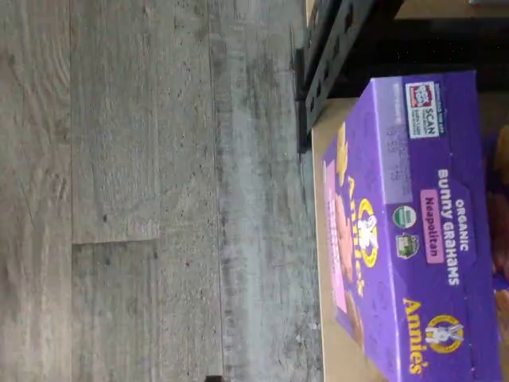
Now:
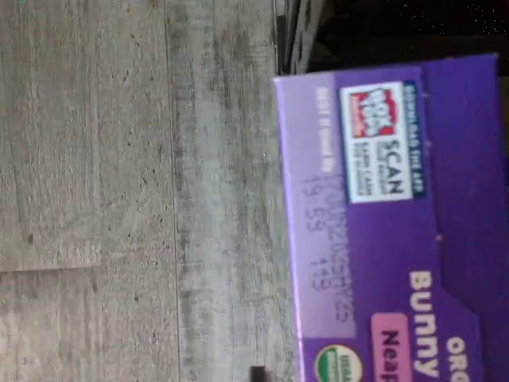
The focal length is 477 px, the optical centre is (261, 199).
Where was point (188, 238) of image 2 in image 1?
[227, 217]
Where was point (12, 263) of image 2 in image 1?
[90, 237]
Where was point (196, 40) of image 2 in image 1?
[233, 66]
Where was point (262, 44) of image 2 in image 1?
[283, 70]
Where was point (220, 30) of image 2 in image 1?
[251, 59]
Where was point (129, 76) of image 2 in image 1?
[182, 93]
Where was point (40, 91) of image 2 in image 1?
[113, 104]
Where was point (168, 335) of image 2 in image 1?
[212, 292]
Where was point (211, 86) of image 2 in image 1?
[245, 101]
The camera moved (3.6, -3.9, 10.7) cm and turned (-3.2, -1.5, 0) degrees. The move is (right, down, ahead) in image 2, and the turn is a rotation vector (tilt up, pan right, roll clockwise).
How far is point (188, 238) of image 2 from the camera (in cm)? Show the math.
In image 1: (227, 217)
Lens distortion: small
Without the rotation = (227, 217) rotated by (3.2, 1.5, 0) degrees = (240, 190)
Parallax in x = 240 - 188 = 52 px
Pixels from centre = 240 - 261 = -21 px
Depth = (focal length * move right - pixels from centre * move ahead) / parallax = (477 * 3.6 - (-21) * 10.7) / 52 = (1717.2 - (-224.7)) / 52 = 1941.9 / 52 = 37.3 cm
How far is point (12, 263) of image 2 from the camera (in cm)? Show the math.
In image 1: (90, 237)
Lens distortion: small
Without the rotation = (90, 237) rotated by (3.2, 1.5, 0) degrees = (104, 210)
Parallax in x = 104 - 12 = 92 px
Pixels from centre = 104 - 261 = -157 px
Depth = (focal length * move right - pixels from centre * move ahead) / parallax = (477 * 3.6 - (-157) * 10.7) / 92 = (1717.2 - (-1679.9)) / 92 = 3397.1 / 92 = 36.9 cm
